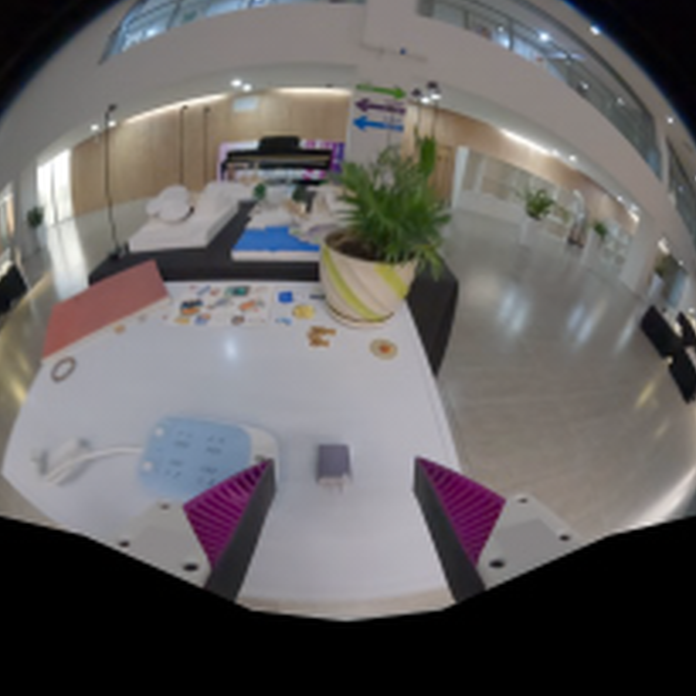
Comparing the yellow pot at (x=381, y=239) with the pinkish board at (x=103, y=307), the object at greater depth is the pinkish board.
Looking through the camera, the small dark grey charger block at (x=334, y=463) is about 338 millimetres away.
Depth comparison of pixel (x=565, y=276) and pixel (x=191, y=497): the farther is pixel (x=565, y=276).
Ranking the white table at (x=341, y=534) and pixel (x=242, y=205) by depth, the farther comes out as pixel (x=242, y=205).
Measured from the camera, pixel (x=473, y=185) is 4716 millimetres away.
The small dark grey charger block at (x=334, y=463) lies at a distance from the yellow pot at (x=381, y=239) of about 337 millimetres.
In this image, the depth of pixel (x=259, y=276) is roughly 771 millimetres.
